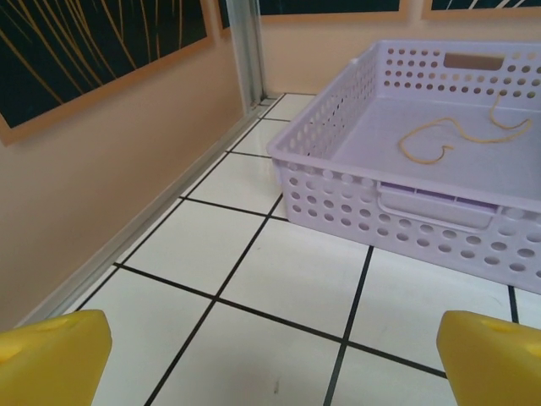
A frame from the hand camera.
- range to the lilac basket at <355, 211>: 26.0 centimeters
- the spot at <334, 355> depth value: 21.1 centimeters
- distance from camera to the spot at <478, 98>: 44.2 centimeters
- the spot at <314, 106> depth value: 32.0 centimeters
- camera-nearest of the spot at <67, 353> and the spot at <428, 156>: The spot at <67, 353>
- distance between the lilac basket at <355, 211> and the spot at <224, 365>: 14.5 centimeters
